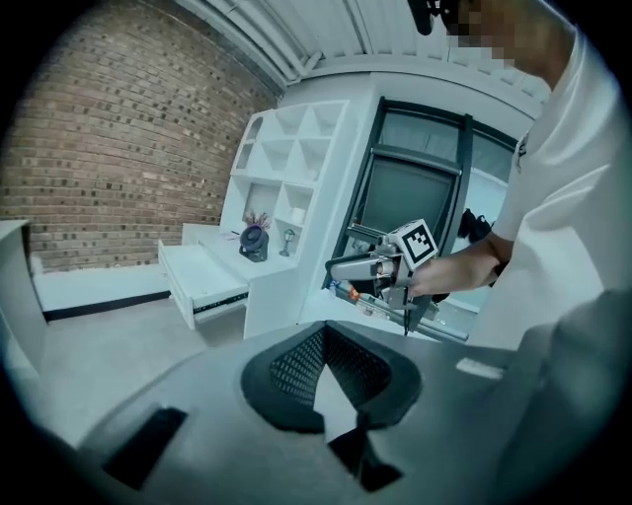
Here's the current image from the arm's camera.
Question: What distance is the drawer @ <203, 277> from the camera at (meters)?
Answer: 0.653 meters

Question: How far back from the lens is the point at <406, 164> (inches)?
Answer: 46.4 inches

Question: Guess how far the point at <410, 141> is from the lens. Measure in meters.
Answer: 1.212 meters

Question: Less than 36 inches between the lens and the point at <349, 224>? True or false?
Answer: False

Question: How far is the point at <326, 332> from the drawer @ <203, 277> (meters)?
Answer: 0.818 meters

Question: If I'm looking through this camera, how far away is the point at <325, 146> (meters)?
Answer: 0.923 meters

